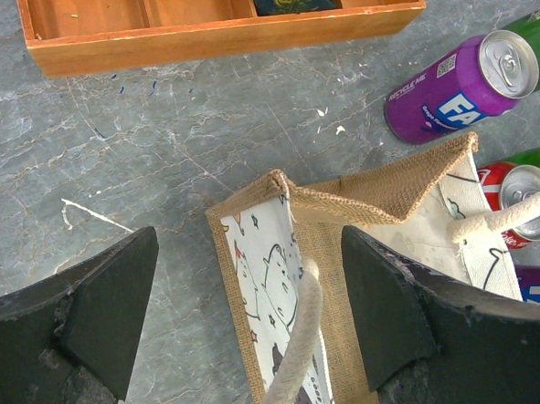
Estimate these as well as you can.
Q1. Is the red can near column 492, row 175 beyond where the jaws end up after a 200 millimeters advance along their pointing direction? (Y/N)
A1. N

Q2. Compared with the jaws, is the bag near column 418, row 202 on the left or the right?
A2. right

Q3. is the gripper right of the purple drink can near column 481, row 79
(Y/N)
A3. N

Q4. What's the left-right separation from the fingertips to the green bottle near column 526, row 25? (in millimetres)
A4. 235 to the right

